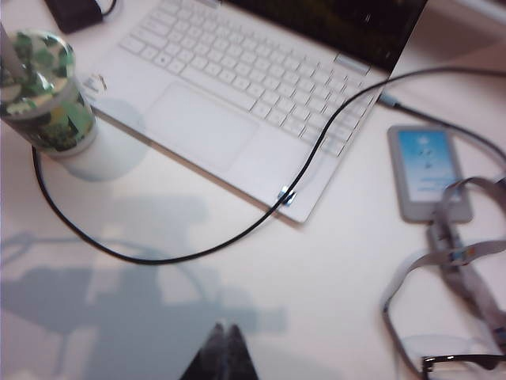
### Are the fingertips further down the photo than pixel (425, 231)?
Yes.

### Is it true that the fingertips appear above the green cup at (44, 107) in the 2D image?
No.

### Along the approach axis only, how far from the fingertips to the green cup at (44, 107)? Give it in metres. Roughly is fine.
0.22 m.

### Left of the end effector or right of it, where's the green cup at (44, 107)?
Left.

